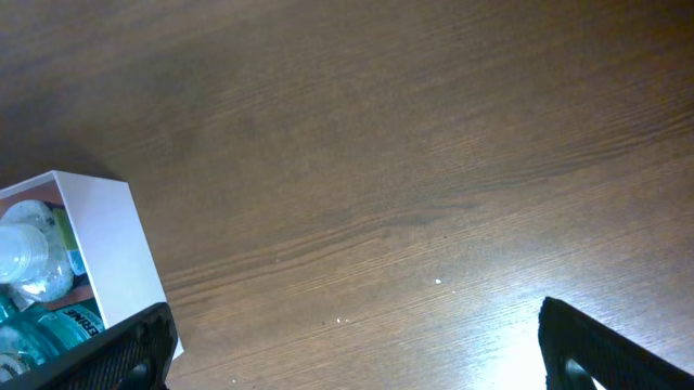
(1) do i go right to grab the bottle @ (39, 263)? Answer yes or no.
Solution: no
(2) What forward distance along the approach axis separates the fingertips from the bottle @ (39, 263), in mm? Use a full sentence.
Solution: Looking down the gripper's axis, the fingertips are behind the bottle @ (39, 263) by 140 millimeters.
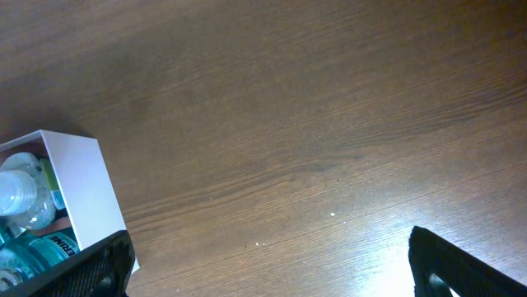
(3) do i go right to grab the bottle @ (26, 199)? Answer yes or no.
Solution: no
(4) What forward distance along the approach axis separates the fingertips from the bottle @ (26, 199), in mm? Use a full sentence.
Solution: Looking down the gripper's axis, the fingertips are behind the bottle @ (26, 199) by 138 millimeters.
